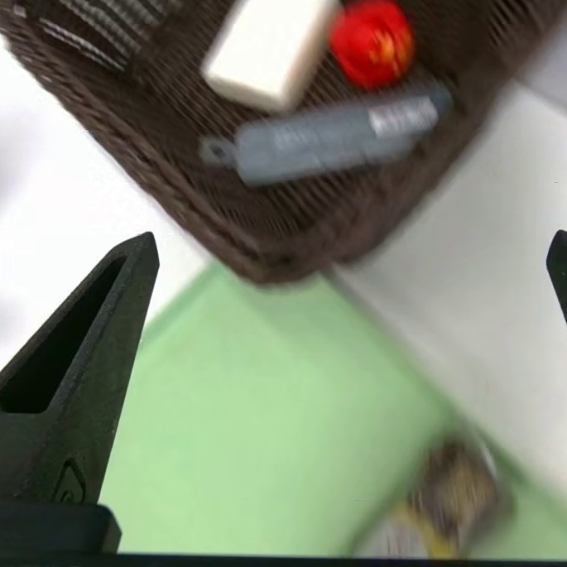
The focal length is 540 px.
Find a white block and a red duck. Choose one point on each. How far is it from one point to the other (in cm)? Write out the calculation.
White block: pixel (271, 40), depth ≈ 32.6 cm
Red duck: pixel (372, 39), depth ≈ 31.0 cm
Gap across the image ≈ 5.9 cm
Depth gap = 32.6 - 31.0 = 1.6 cm
Total distance = √(gap across the image² + depth gap²) = √(5.9² + 1.6²) = 6.1 cm
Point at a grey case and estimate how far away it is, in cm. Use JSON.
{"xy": [325, 140], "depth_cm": 30.3}
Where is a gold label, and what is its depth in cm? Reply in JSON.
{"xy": [454, 502], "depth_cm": 22.4}
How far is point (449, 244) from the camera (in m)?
0.303
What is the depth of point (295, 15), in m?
0.327
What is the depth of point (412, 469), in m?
0.263
